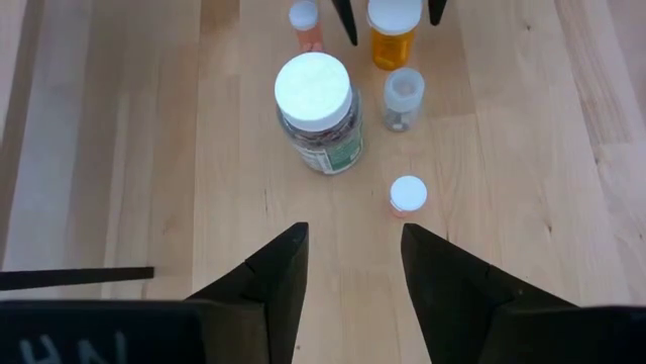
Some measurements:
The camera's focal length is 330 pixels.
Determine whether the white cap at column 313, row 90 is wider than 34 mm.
yes
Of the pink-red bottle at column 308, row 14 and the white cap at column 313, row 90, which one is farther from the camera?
the pink-red bottle
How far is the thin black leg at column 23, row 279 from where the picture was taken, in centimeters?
19.2 cm
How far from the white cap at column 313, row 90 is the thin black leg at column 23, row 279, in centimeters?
20.8 cm
